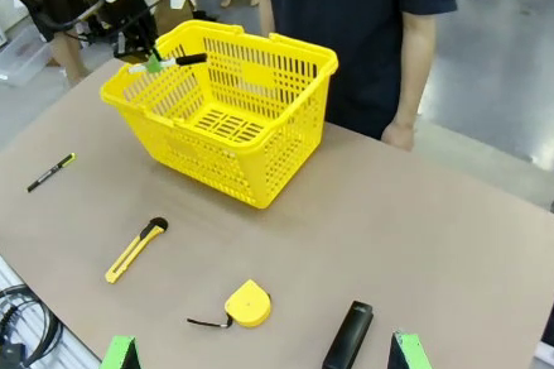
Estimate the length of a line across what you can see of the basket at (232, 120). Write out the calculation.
True size: about 28.0 cm
Edges: (184, 174), (248, 34)
Apparent size = sqrt((248 - 184)^2 + (174 - 34)^2) = 154 px
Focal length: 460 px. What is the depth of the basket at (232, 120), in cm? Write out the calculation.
Distance from the camera = focal length * true size / apparent size = 460 * 28.0 / 154 = 83.6 cm
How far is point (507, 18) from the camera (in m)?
2.679
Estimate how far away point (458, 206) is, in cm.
70.9
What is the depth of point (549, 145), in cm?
194.5
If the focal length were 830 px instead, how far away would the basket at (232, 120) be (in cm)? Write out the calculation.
Distance from the camera = focal length * true size / apparent size = 830 * 28.0 / 154 = 150.9 cm
